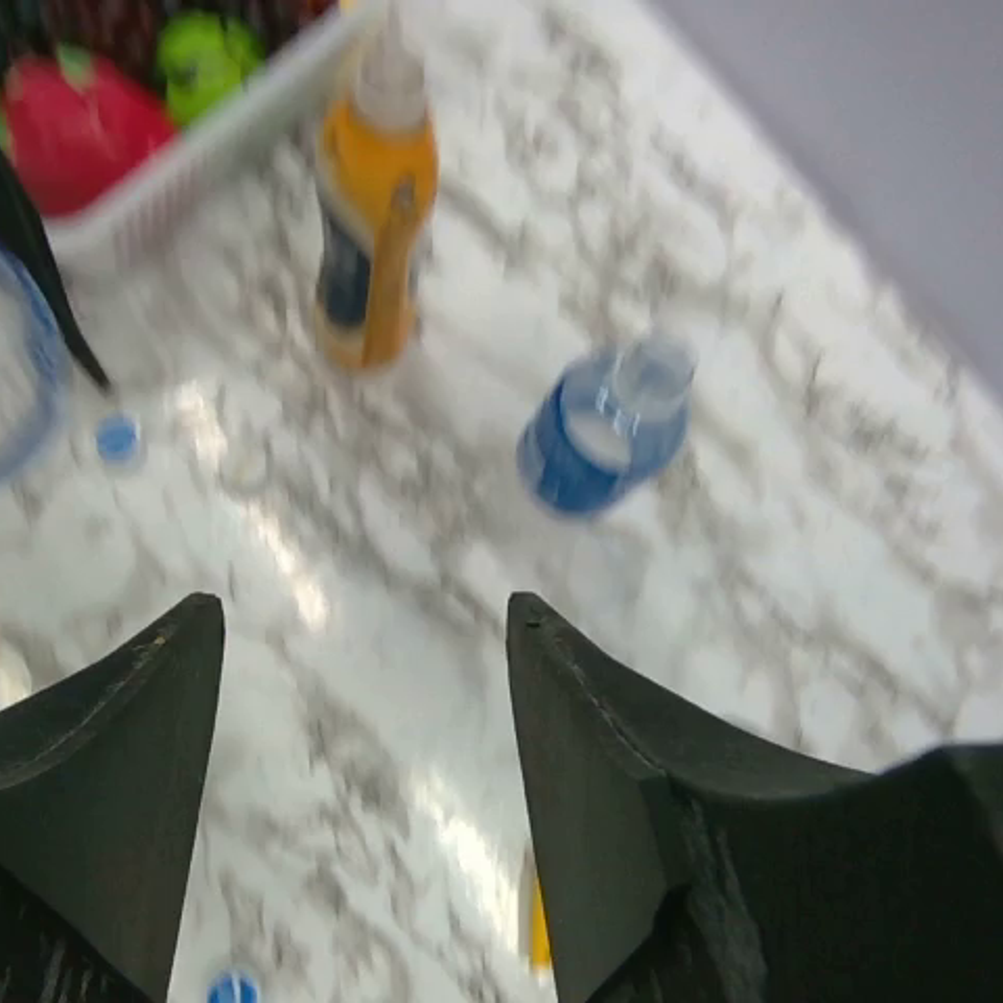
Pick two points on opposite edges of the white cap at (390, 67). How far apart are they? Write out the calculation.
Real size: about 2.6 cm
Edges: (360, 67), (423, 67)
Apparent size = 423 - 360 = 63 px
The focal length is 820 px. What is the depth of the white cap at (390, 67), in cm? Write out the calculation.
Distance from the camera = focal length * real size / apparent size = 820 * 2.6 / 63 = 33.8 cm
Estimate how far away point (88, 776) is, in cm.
8.5
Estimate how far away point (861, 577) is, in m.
0.517
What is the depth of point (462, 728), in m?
0.462
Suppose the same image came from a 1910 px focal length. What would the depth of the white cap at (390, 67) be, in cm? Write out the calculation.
Distance from the camera = focal length * real size / apparent size = 1910 * 2.6 / 63 = 78.8 cm
